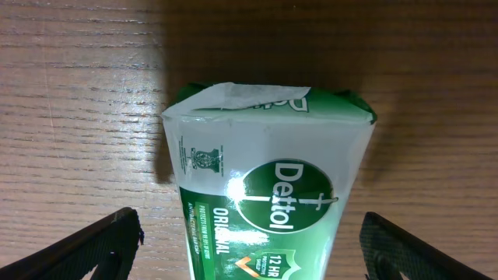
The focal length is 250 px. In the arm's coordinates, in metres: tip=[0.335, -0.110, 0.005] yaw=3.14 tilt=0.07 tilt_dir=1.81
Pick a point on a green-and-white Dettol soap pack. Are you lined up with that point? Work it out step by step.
Green-and-white Dettol soap pack: at (268, 141)
Spot straight below the gripper: (246, 231)
Offset right in the image ≈ 0.005 m
Offset up in the image ≈ 0.046 m
Image right, in the arm's axes = (cos(yaw), sin(yaw)) = (cos(3.14), sin(3.14)) = (-1.000, 0.002)
Image up, in the arm's axes = (-sin(yaw), cos(yaw)) = (-0.002, -1.000)
Move = offset right × image right + offset up × image up = 0.005 × (-1.000, 0.002) + 0.046 × (-0.002, -1.000) = (-0.005, -0.046) m
Goal = tip + move = (0.335, -0.110) + (-0.005, -0.046) = (0.330, -0.156) m
Distance to move = √((-0.005)² + (-0.046)²) = 0.046 m
Lined up (within 0.02 m)? 0.046 ≥ 0.02, so no
